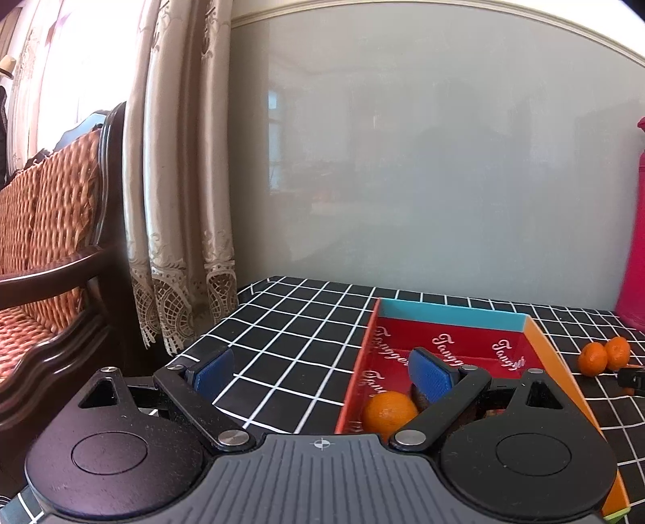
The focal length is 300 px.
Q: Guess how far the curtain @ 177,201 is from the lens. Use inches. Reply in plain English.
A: The curtain @ 177,201 sits 18.4 in from the camera.
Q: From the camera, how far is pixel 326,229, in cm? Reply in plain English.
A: Pixel 326,229 sits 53.5 cm from the camera.
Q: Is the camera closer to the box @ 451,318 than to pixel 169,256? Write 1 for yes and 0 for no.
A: 1
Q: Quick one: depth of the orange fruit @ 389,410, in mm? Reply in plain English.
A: In this image, the depth of the orange fruit @ 389,410 is roughly 180 mm.
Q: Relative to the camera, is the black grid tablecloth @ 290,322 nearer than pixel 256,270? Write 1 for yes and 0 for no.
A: 1
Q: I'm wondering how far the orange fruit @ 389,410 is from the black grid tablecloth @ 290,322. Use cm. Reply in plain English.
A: The 3D distance between the black grid tablecloth @ 290,322 and the orange fruit @ 389,410 comes to 21.3 cm.
